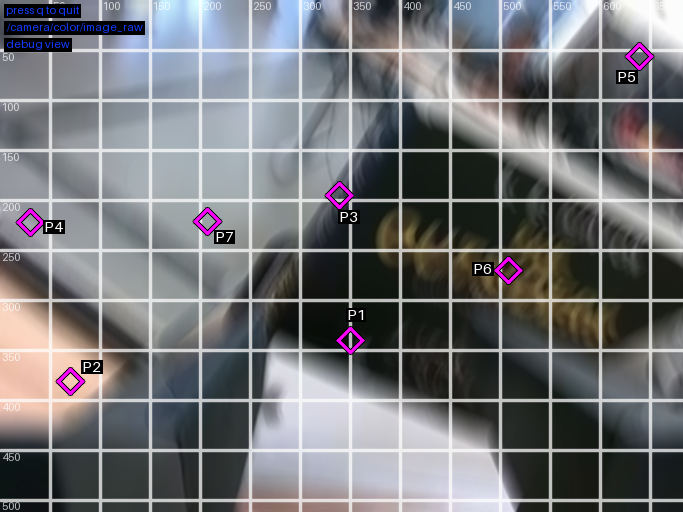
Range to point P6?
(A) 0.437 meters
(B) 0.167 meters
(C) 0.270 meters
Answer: (B) 0.167 meters
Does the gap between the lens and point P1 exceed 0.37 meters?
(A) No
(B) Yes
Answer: (A) No
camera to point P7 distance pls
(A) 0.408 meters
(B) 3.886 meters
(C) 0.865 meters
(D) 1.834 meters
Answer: (D) 1.834 meters
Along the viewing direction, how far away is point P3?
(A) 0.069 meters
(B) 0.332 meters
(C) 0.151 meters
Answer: (C) 0.151 meters
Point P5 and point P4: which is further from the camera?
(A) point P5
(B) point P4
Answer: (A) point P5
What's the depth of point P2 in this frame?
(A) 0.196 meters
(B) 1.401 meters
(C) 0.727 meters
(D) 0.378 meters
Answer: (D) 0.378 meters
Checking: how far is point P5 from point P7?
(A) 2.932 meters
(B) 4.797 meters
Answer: (A) 2.932 meters
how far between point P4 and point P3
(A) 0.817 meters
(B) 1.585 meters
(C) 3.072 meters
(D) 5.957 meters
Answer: (B) 1.585 meters
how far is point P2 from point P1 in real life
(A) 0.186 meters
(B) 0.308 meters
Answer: (B) 0.308 meters
